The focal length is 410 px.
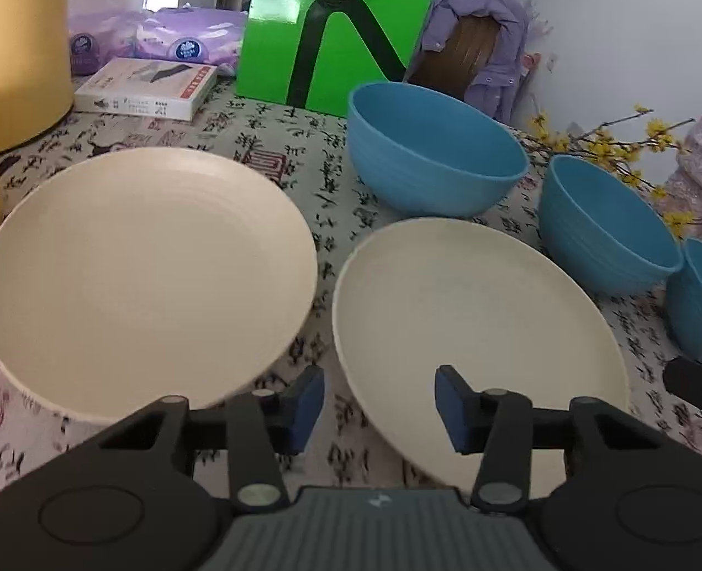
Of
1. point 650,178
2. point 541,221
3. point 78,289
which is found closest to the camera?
point 78,289

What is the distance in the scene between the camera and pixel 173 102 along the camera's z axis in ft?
1.103

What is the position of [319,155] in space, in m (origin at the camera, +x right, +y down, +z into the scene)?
(-0.029, -0.117, 0.359)

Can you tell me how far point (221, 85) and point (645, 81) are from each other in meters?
1.341

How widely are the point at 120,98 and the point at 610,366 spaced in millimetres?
476

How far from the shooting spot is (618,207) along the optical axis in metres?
0.357

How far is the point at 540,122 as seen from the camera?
1.481 feet

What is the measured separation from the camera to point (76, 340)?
0.187m

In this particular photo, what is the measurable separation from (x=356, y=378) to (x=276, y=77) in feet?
1.116

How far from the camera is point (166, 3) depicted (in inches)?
78.21

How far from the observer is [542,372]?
0.252 m

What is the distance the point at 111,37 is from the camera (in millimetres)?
354

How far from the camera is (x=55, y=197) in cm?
21.9

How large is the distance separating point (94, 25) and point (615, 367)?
2.001 ft

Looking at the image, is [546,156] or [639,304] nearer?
[639,304]

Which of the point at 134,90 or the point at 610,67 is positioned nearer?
the point at 134,90

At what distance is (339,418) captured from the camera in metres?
0.203

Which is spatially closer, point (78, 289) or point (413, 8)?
point (78, 289)

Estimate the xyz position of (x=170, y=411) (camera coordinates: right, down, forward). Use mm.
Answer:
(-42, 29, 87)

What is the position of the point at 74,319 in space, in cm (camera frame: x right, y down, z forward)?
(-15.7, 2.0, 19.4)

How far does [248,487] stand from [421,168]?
234mm

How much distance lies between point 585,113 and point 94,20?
1.611 m

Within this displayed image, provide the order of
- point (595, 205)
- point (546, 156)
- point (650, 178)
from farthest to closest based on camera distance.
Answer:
point (650, 178), point (546, 156), point (595, 205)
